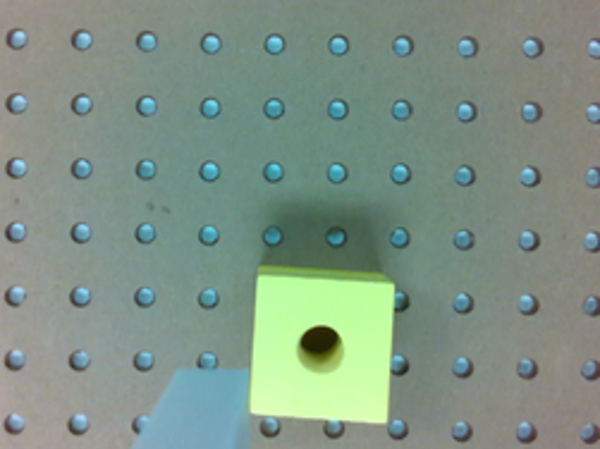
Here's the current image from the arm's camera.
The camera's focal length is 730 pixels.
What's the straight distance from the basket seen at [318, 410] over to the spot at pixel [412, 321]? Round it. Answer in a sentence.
I don't see any basket in this image.
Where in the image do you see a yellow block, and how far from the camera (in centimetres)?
[323, 345], 29 centimeters
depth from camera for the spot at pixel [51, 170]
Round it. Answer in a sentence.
Relative to the camera, the spot at pixel [51, 170] sits at a depth of 29 centimeters.
